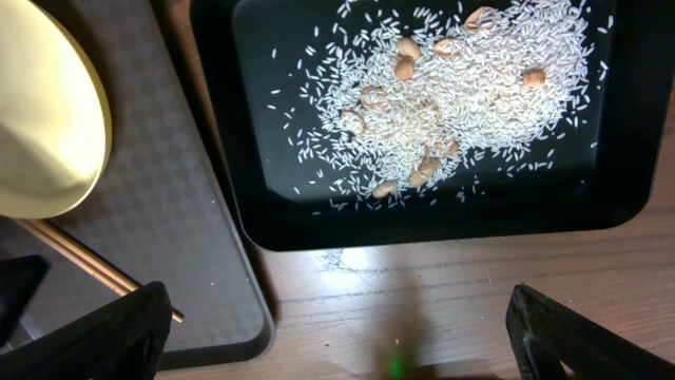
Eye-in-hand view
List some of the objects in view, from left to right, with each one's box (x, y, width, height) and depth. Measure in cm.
yellow bowl: [0, 0, 112, 218], 28.0 cm
gray baking tray: [0, 0, 274, 369], 30.0 cm
wooden chopstick: [14, 218, 170, 105], 32.5 cm
black rectangular tray: [191, 0, 484, 250], 24.5 cm
brown nut: [341, 110, 26, 24], 25.4 cm
brown nut: [372, 180, 26, 18], 27.1 cm
brown nut: [394, 56, 19, 24], 23.6 cm
brown nut: [397, 37, 24, 23], 23.2 cm
brown nut: [408, 171, 21, 17], 26.5 cm
brown nut: [419, 158, 23, 20], 26.0 cm
brown nut: [433, 37, 28, 22], 22.9 cm
brown nut: [464, 6, 32, 27], 22.1 cm
brown nut: [521, 69, 24, 23], 23.0 cm

